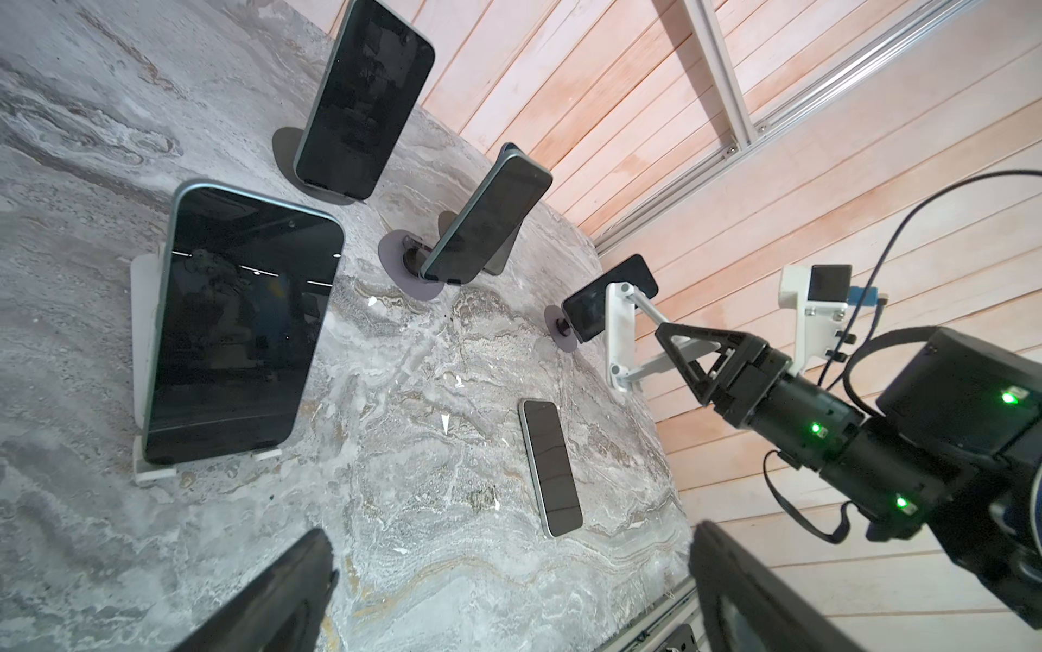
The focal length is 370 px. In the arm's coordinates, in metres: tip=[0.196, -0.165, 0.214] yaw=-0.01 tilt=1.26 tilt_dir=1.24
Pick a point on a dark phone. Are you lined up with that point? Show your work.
Dark phone: pixel (550, 474)
Spot straight below the gripper: (253, 606)
Offset right in the picture ~ 0.267 m
Offset up in the picture ~ 0.130 m
Picture right, in the arm's axes = (cos(yaw), sin(yaw)) = (cos(-0.01), sin(-0.01)) = (1.000, -0.010)
Picture up, in the arm's axes = (-sin(yaw), cos(yaw)) = (0.010, 1.000)
Move = offset right * picture right + offset up * picture up = 0.267 * (1.000, -0.010) + 0.130 * (0.010, 1.000) = (0.268, 0.127) m
New position = tip + move = (0.196, -0.165) + (0.268, 0.127) = (0.464, -0.038) m
Length of the move = sqrt(0.268**2 + 0.127**2) = 0.297 m
Lined up (within 0.02 m)? 0.297 >= 0.02, so no
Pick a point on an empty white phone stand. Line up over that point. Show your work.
Empty white phone stand: pixel (617, 333)
Spot straight below the gripper: (253, 606)
Offset right in the picture ~ 0.231 m
Offset up in the picture ~ 0.230 m
Picture right, in the arm's axes = (cos(yaw), sin(yaw)) = (cos(-0.01), sin(-0.01)) = (1.000, -0.010)
Picture up, in the arm's axes = (-sin(yaw), cos(yaw)) = (0.010, 1.000)
Move = offset right * picture right + offset up * picture up = 0.231 * (1.000, -0.010) + 0.230 * (0.010, 1.000) = (0.233, 0.228) m
New position = tip + move = (0.196, -0.165) + (0.233, 0.228) = (0.429, 0.063) m
Length of the move = sqrt(0.233**2 + 0.228**2) = 0.326 m
Lined up before the move (within 0.02 m)? 0.326 >= 0.02, so no
